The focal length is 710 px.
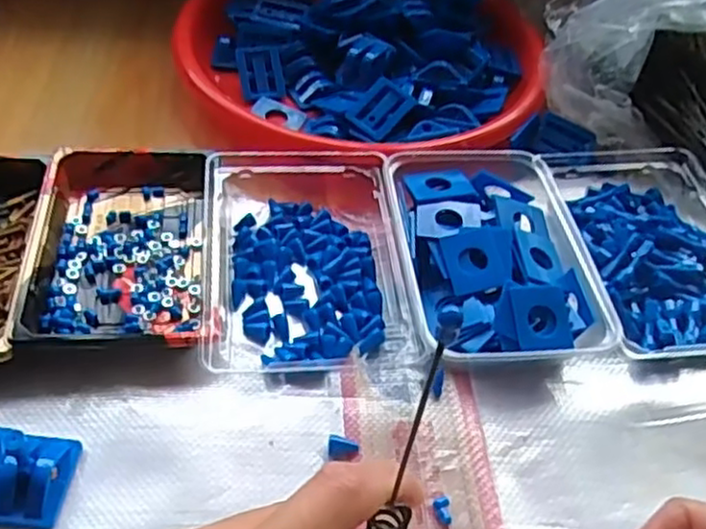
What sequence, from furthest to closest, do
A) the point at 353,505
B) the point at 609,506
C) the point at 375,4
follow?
the point at 375,4
the point at 609,506
the point at 353,505

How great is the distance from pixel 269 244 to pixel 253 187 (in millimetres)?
64

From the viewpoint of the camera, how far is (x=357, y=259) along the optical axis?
45.6 cm

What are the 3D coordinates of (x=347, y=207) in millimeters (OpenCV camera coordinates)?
(-4, -40, 499)

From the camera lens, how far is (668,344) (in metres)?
0.422

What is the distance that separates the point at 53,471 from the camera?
33.7cm

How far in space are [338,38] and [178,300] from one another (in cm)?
27.4

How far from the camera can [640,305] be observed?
445 mm

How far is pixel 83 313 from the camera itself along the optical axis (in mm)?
410

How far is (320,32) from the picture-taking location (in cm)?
56.7

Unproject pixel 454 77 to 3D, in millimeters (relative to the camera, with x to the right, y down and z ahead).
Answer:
(79, -146, 551)

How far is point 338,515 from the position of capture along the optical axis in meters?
0.202

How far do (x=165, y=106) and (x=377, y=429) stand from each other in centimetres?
31.9

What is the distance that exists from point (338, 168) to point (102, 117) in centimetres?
19.8

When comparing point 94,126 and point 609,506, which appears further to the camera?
point 94,126

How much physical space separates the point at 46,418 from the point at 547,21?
49.5cm

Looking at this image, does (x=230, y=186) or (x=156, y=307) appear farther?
(x=230, y=186)

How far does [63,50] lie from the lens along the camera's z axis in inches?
23.71

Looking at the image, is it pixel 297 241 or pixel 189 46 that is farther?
pixel 189 46

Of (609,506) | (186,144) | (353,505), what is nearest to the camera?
(353,505)

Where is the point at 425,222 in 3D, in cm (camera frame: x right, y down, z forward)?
(4.6, -2.7, 45.1)

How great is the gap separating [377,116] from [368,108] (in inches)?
0.42

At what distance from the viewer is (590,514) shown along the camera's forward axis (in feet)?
1.184
